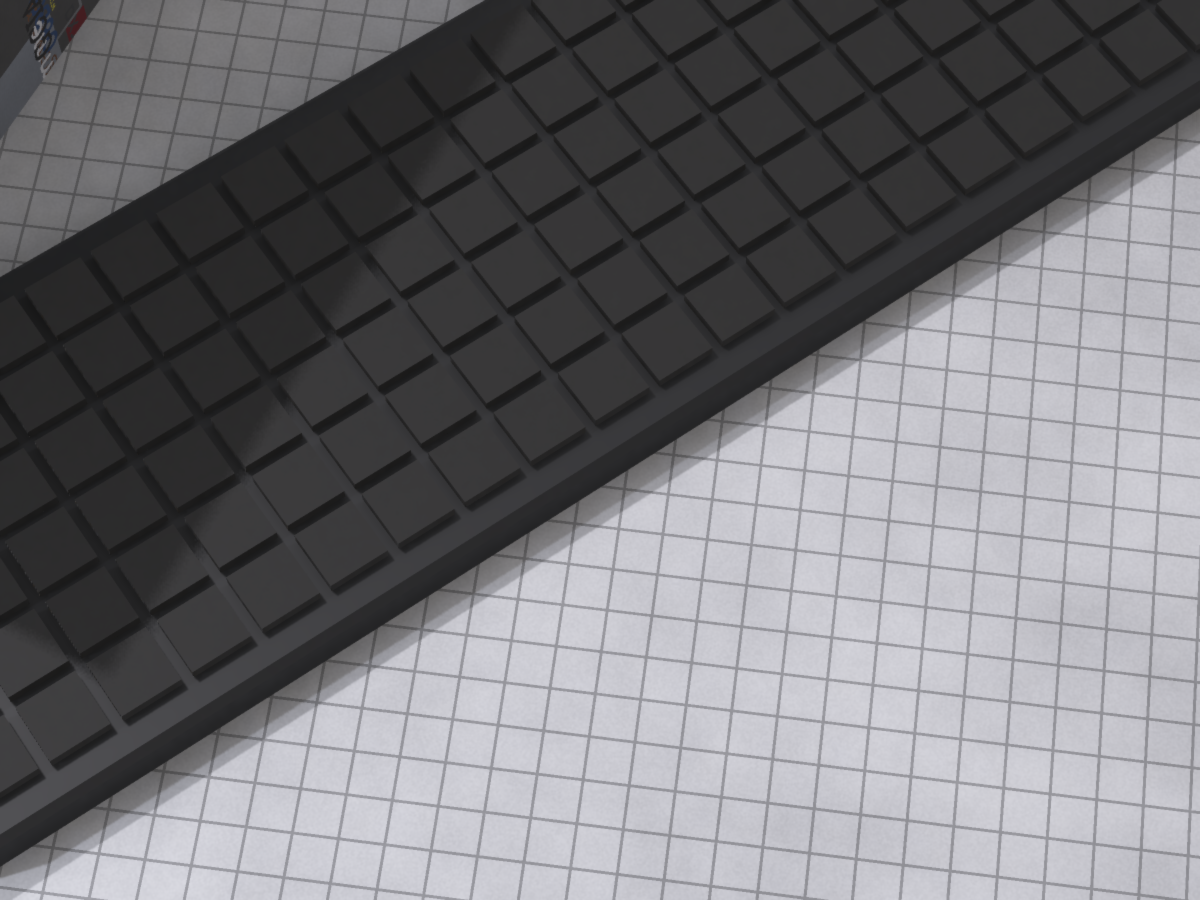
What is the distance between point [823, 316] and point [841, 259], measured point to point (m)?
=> Approximately 0.016 m.
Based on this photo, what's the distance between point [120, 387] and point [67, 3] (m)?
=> Approximately 0.115 m.
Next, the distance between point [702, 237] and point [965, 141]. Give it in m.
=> Approximately 0.073 m.
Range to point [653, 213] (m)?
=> Approximately 0.710 m.
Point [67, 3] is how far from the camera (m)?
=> Approximately 0.741 m.
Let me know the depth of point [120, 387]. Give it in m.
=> Approximately 0.692 m.
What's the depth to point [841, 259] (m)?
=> Approximately 0.705 m.
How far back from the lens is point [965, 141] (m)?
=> Approximately 0.720 m.
